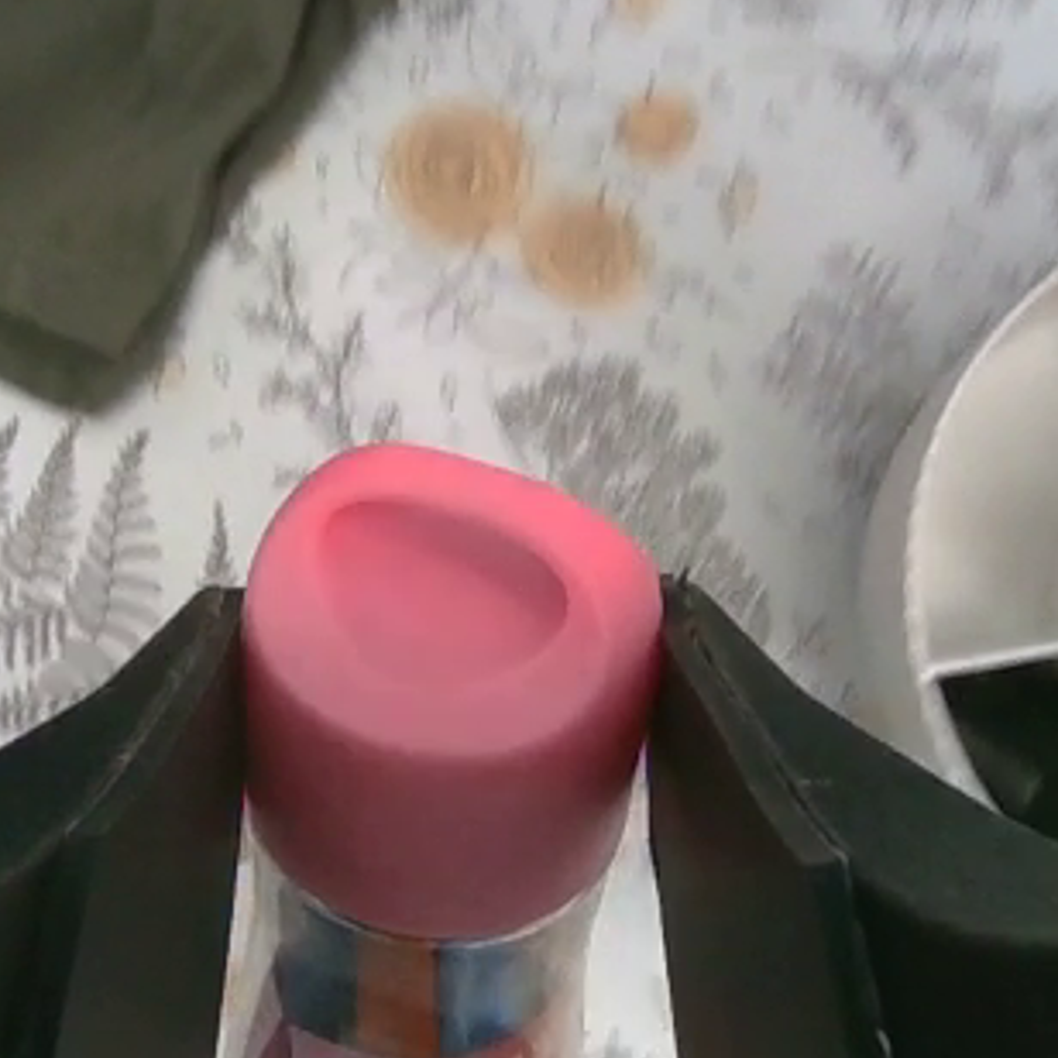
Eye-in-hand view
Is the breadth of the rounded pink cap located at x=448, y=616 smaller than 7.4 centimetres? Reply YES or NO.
YES
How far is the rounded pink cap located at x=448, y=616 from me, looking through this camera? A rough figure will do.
13 centimetres
